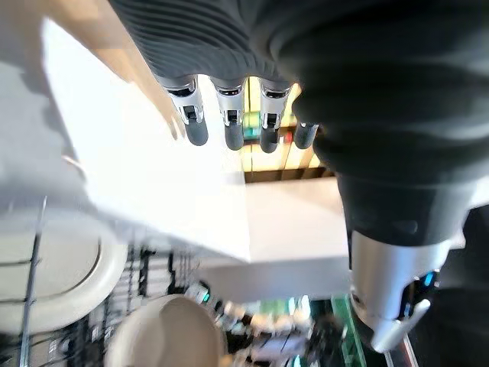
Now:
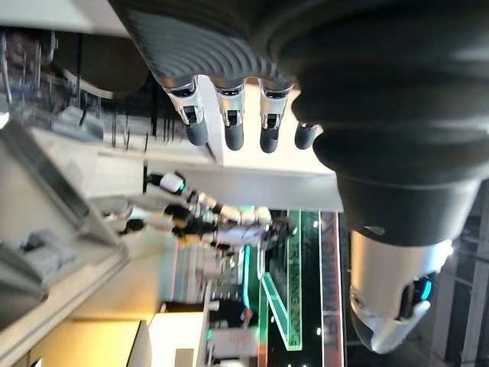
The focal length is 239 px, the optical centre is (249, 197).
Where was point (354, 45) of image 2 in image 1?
on the gripper
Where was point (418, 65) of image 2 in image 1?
on the gripper
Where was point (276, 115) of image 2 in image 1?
on the gripper
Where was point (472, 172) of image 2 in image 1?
on the gripper
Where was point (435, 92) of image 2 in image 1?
on the gripper
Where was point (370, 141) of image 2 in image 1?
on the gripper
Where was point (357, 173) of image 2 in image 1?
on the gripper
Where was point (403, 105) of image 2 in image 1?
on the gripper
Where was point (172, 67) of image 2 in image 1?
on the gripper
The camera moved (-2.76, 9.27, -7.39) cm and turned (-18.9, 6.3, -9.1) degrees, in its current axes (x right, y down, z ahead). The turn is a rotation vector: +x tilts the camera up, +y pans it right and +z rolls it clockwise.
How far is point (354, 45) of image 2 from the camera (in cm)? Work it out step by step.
In image 1: it moves with the camera, so can't triangulate
Estimated depth ≈ 5.7 cm
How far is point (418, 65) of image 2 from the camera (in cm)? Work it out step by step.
In image 1: it moves with the camera, so can't triangulate
Estimated depth ≈ 5.5 cm
